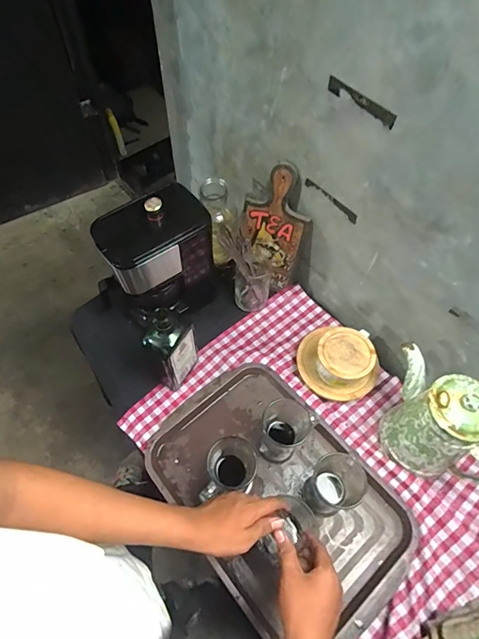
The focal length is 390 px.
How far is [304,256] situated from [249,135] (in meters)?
0.28

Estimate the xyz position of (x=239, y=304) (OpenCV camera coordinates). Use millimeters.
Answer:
(-2, -35, 922)

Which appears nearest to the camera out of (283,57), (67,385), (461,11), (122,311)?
(461,11)

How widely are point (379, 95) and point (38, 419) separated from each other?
60.38 inches

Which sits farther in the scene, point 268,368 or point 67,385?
point 67,385

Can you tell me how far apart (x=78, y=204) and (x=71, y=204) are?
0.135ft

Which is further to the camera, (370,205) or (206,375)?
(206,375)

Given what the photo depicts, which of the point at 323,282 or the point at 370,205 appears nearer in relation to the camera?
the point at 370,205

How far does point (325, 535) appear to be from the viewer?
2.236 feet

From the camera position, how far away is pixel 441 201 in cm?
55.3

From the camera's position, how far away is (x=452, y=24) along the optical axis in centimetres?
42.5

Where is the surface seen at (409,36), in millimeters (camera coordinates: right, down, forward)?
(197, -331, 466)

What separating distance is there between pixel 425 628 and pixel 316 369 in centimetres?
40.5

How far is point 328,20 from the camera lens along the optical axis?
20.93 inches

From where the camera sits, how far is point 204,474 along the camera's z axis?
0.72 metres

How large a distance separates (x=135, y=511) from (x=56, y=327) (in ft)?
4.46

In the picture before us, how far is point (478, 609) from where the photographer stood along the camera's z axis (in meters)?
0.60

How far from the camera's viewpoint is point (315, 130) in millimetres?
661

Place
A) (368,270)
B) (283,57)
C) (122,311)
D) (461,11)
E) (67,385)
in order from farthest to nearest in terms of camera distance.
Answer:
1. (67,385)
2. (122,311)
3. (368,270)
4. (283,57)
5. (461,11)

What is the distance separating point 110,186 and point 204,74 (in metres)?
1.49

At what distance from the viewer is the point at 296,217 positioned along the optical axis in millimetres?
805

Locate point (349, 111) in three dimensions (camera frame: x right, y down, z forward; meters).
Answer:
(0.161, -0.308, 0.587)

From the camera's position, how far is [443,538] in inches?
26.33
